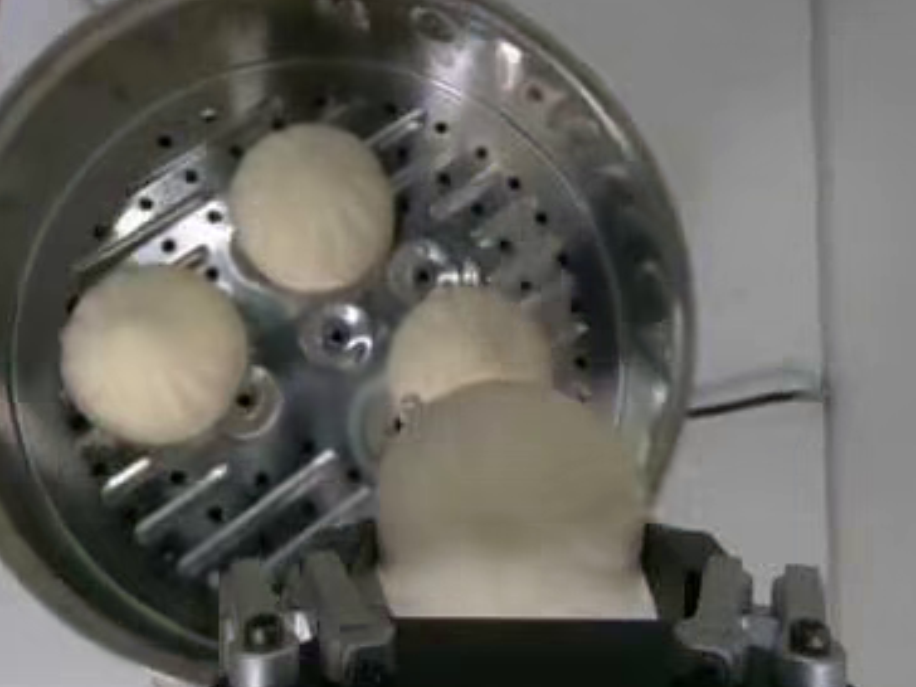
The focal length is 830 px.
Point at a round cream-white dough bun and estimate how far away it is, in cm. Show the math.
Pixel: (154, 333)
Opposite edges: (61, 356), (247, 356)
Size in pixels = 247 - 61 = 186 px
Actual size ~ 7.3 cm
Distance from the camera = focal length * actual size / size in pixels = 830 * 7.3 / 186 = 32.6 cm
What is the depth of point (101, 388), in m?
0.328
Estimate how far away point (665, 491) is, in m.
0.547
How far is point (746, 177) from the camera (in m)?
0.619
